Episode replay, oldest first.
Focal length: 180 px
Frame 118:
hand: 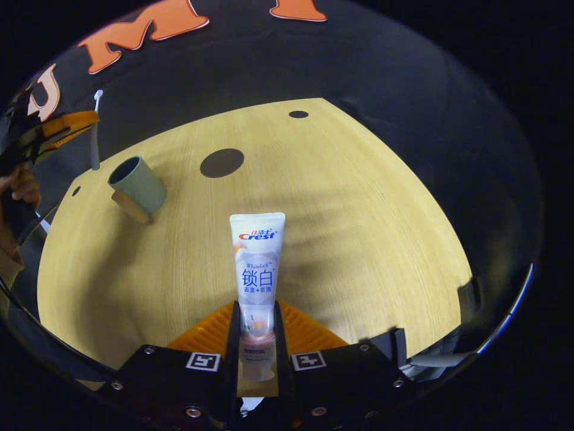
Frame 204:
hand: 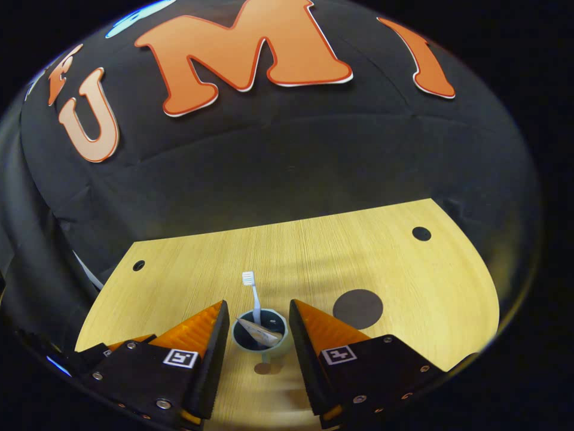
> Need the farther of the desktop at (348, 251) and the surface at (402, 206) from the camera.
It's the surface at (402, 206).
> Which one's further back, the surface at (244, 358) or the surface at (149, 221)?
Probably the surface at (149, 221).
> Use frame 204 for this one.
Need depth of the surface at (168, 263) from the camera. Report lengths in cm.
Close to 37.4 cm.
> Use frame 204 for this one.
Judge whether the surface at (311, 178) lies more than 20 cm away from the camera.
Yes.
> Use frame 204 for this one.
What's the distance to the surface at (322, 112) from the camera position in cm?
25.8 cm, roughly.
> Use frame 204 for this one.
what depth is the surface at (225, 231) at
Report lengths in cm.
About 45.0 cm.
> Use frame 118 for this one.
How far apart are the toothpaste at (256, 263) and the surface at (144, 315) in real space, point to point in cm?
21.6 cm
